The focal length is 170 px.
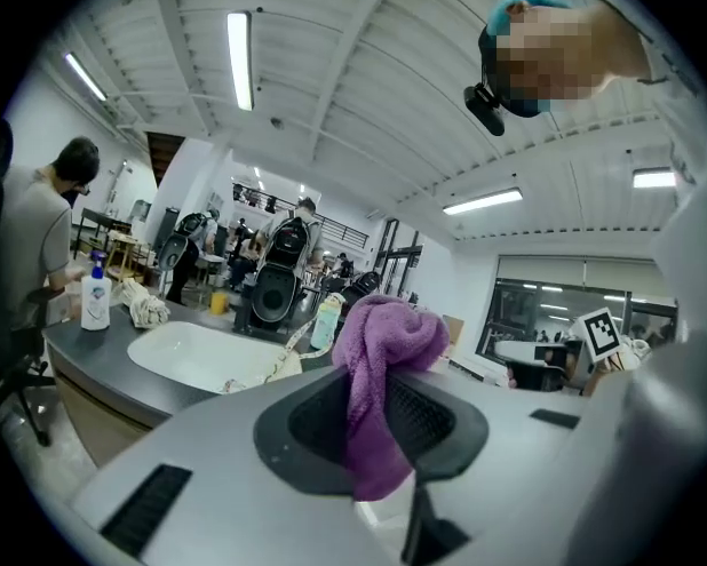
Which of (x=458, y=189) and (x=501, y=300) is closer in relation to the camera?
(x=458, y=189)

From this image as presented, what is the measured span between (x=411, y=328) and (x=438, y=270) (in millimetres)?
4511

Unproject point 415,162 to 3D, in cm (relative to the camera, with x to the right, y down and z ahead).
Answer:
(82.1, -162.2, 197.0)

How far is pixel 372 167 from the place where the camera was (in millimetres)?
2359

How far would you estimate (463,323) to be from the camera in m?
3.198

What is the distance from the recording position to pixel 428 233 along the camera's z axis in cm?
350.2

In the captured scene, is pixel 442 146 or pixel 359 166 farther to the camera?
pixel 359 166

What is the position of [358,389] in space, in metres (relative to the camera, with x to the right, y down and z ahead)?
(0.002, 0.058, 0.086)

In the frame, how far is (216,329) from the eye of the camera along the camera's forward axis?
48.2 cm

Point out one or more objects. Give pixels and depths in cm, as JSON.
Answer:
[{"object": "cloth", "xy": [381, 390], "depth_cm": 8.6}]

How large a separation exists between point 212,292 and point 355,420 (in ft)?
9.831

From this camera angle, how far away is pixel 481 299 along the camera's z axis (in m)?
3.012

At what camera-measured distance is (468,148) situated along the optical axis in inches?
54.65

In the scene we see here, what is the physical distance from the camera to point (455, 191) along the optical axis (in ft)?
7.031

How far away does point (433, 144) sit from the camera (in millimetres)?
1564

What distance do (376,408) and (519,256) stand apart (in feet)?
13.531

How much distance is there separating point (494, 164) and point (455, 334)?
315.0cm

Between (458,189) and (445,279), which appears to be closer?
(458,189)
